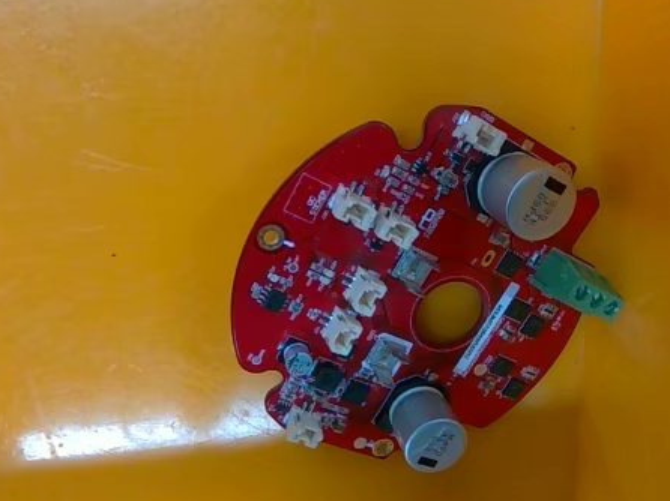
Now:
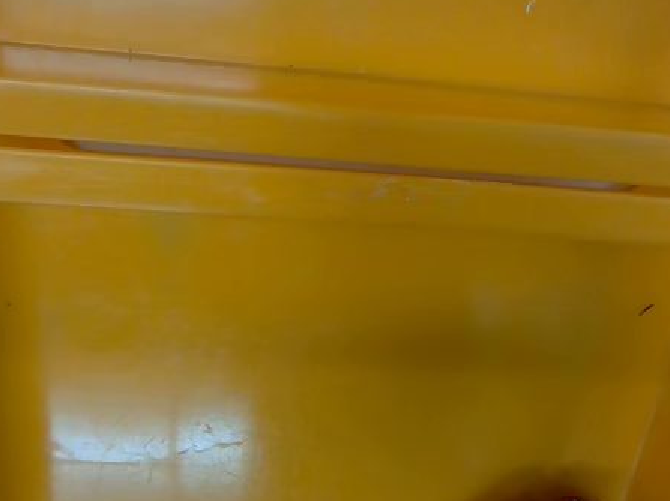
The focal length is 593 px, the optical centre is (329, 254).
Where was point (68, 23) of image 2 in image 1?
out of view
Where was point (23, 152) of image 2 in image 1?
out of view
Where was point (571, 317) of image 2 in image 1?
out of view
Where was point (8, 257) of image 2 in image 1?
out of view
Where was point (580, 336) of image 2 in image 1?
out of view
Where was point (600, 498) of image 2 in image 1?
[540, 136]
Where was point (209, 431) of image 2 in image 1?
out of view
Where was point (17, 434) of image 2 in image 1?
out of view
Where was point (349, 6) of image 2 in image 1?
out of view
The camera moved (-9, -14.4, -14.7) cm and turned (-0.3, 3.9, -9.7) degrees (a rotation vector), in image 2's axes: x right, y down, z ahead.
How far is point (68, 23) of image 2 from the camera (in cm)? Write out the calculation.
Match in image 1: out of view, so can't triangulate
Depth ≈ 20.1 cm
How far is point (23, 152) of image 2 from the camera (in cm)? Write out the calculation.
Match in image 1: out of view, so can't triangulate
Depth ≈ 15.5 cm
